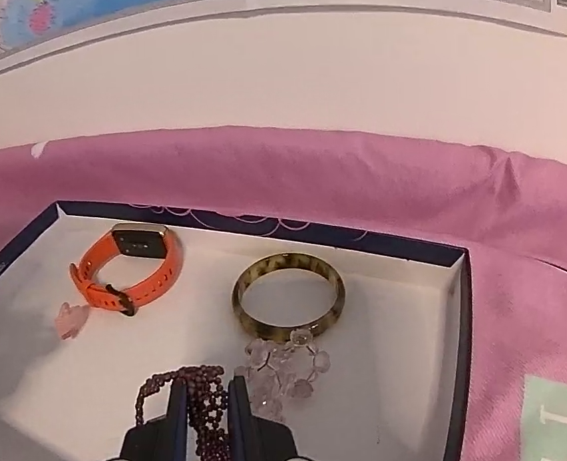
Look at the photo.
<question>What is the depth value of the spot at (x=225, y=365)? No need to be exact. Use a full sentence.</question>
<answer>From where the picture was taken, the spot at (x=225, y=365) is about 8in away.</answer>
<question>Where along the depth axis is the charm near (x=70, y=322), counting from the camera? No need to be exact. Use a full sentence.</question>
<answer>From the look of it, the charm near (x=70, y=322) is 9in from the camera.</answer>
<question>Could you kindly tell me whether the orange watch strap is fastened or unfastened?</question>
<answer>The watch strap is fastened into a loop.</answer>
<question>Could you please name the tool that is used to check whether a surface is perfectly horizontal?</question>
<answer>A spirit level</answer>
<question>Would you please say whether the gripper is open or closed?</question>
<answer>The gripper is partly open, with a gap between its two fingers.</answer>
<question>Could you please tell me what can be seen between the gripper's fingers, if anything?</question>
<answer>A dark purple beaded strand</answer>
